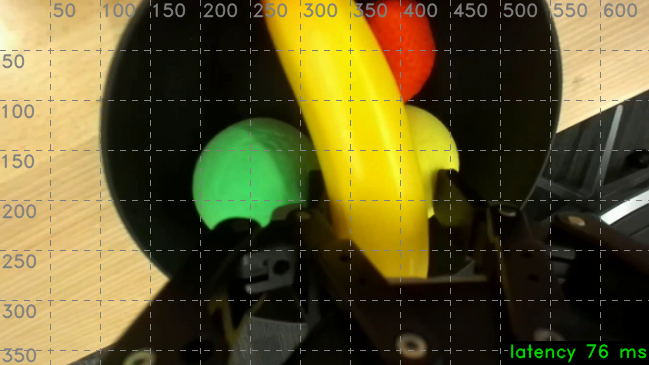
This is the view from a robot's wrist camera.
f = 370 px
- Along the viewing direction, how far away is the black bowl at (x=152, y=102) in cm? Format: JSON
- {"result_cm": 15.7}
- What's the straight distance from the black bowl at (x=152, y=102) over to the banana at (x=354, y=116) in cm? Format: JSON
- {"result_cm": 8.8}
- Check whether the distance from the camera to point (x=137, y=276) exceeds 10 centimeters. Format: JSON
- {"result": true}
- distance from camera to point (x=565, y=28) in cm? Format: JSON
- {"result_cm": 20.4}
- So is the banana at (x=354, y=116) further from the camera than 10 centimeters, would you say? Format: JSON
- {"result": true}
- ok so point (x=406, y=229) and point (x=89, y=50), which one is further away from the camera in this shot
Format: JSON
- {"result": "point (x=89, y=50)"}
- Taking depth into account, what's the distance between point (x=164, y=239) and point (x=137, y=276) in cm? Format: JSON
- {"result_cm": 9.1}
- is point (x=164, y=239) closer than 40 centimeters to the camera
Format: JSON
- {"result": true}
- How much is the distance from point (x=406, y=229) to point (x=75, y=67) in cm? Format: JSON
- {"result_cm": 16.6}
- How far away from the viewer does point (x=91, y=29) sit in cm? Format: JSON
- {"result_cm": 16.7}
